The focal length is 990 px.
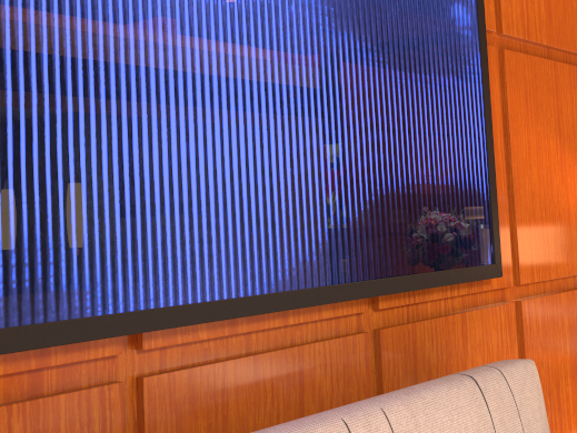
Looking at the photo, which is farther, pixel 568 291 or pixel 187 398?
pixel 568 291

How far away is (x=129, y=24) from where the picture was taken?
1.80m

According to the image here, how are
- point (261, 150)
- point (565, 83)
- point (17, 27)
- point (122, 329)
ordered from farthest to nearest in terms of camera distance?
1. point (565, 83)
2. point (261, 150)
3. point (122, 329)
4. point (17, 27)

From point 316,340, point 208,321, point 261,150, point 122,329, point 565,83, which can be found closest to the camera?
point 122,329

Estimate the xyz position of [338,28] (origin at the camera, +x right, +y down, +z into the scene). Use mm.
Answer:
(120, -450, 2327)

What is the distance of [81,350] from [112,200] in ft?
0.88

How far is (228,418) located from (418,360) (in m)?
0.74

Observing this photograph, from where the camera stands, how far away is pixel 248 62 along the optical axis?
206 centimetres

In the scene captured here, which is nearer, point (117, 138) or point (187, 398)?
point (117, 138)

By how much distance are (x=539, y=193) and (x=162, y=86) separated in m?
1.78

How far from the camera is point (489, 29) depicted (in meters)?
3.06

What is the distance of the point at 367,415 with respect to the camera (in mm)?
2021

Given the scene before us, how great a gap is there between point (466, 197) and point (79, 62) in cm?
139

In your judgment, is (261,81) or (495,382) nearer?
(261,81)

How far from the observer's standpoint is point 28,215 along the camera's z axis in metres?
1.62

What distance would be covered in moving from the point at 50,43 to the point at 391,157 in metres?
1.07

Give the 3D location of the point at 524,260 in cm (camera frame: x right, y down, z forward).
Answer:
(75, 14, 315)

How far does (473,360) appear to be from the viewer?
286cm

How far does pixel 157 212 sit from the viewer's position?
6.05 ft

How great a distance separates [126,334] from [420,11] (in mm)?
1319

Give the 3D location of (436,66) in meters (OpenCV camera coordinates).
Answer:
(0.41, -0.41, 2.68)

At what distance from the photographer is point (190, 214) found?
1.91 m

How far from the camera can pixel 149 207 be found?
1.83 metres
